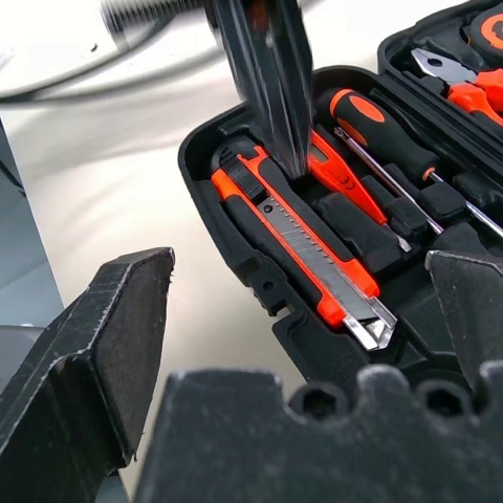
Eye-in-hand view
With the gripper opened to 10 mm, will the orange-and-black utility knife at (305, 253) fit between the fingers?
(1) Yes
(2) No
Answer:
(2)
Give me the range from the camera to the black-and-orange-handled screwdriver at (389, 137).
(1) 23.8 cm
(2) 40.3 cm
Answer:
(1)
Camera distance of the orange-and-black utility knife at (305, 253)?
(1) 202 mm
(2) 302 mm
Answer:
(1)
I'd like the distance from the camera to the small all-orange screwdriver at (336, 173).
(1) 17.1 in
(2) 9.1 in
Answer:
(2)
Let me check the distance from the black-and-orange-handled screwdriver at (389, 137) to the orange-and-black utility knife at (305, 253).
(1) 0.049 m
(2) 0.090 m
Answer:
(2)
